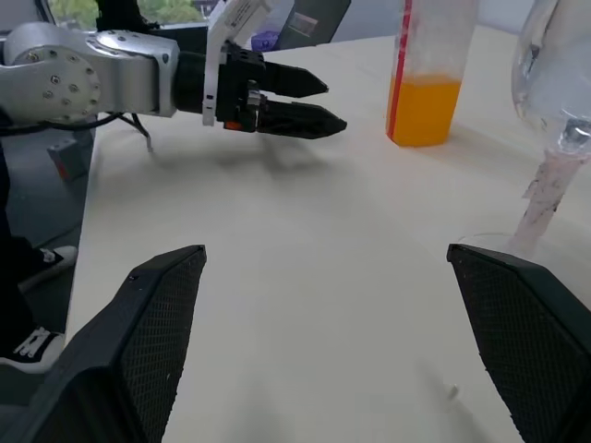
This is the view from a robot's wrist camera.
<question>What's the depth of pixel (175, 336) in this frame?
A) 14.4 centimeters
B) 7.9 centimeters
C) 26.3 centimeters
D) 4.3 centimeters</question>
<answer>B)</answer>
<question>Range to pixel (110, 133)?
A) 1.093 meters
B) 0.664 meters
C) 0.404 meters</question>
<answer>C)</answer>
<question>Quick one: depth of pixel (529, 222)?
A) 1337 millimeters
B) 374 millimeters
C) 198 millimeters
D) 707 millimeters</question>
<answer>C)</answer>
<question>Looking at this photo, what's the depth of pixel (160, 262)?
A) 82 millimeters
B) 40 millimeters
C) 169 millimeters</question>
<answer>A)</answer>
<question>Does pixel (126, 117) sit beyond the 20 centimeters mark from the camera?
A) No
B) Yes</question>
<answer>B)</answer>
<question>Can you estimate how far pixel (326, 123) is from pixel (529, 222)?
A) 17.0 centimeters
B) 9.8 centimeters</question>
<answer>A)</answer>
